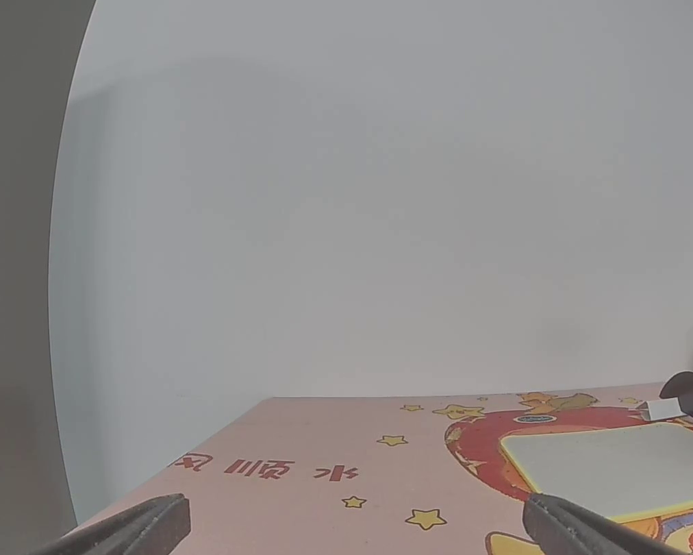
Prompt: how far away is the spot at pixel (479, 11) from the camera in this shot
Response: ~71.3 cm.

Prompt: What is the Euclidean distance between the spot at pixel (205, 202) and the spot at pixel (479, 11)?
Response: ~74.5 cm.

Prompt: Kindly provide the distance between the spot at pixel (544, 239) and the spot at pixel (396, 386).
Response: ~40.9 cm.

Prompt: depth from camera for the spot at pixel (305, 315)
Response: ~67.3 cm.

Prompt: Determine the distance from the spot at pixel (305, 315) to the spot at pixel (73, 358).
Response: ~57.0 cm.

Prompt: depth from camera for the spot at pixel (396, 386)
Response: ~64.3 cm.

